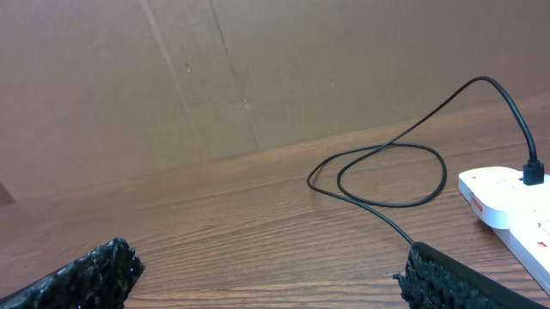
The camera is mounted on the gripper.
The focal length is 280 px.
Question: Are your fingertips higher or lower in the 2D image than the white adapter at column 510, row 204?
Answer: lower

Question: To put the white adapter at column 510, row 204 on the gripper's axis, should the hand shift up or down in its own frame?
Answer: down

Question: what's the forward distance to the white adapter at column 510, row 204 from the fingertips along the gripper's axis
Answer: approximately 13.8 centimeters

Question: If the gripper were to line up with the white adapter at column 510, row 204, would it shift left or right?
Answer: right

